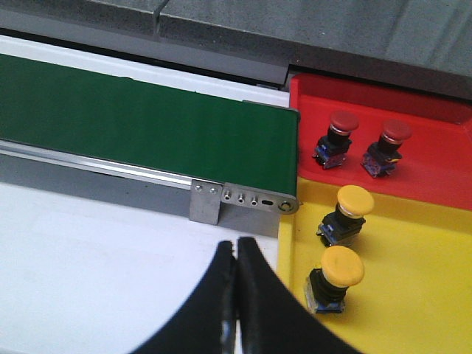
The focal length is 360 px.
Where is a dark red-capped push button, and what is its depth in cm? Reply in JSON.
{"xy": [344, 121], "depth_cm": 46.2}
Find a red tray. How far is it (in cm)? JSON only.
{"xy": [433, 172], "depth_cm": 52.9}
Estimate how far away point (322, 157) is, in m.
0.499
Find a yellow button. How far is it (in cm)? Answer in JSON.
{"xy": [341, 265], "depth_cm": 31.7}
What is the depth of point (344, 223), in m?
0.383
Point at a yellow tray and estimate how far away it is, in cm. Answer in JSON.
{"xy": [410, 306], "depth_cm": 37.7}
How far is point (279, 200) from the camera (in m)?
0.374
